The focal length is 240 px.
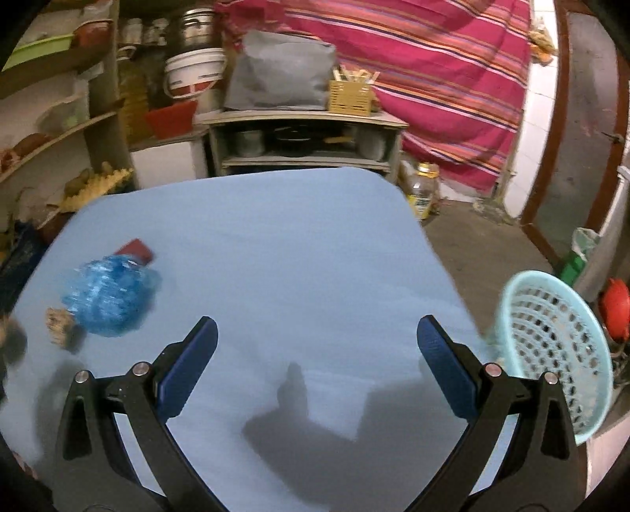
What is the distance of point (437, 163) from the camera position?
126.5 centimetres

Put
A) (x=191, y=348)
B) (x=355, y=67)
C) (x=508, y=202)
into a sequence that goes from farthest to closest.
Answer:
(x=508, y=202) > (x=355, y=67) > (x=191, y=348)

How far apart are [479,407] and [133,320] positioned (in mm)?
289

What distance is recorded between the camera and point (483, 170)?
1.261 metres

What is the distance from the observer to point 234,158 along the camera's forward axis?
95.9 centimetres

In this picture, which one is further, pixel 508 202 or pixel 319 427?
pixel 508 202

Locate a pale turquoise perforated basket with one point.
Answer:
(551, 347)

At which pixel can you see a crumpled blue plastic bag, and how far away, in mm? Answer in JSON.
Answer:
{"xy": [108, 301], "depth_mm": 175}

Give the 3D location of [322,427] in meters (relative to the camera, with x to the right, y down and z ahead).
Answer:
(0.005, 0.128, 0.143)

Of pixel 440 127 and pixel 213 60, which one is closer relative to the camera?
pixel 213 60

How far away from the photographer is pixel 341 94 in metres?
0.761

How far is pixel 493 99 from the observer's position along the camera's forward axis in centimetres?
93.0

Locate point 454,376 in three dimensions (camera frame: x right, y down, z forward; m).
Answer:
(0.050, 0.045, 0.069)

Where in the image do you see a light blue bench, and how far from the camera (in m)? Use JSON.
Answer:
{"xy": [276, 244], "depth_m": 0.298}

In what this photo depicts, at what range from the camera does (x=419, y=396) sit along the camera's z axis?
156 mm

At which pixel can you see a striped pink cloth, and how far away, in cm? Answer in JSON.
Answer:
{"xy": [433, 79], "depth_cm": 93.2}

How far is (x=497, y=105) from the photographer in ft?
3.108

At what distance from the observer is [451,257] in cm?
106.1

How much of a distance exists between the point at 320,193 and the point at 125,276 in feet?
1.036

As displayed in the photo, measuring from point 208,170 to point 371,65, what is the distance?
93.7 centimetres

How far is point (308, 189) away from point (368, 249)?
0.174 metres
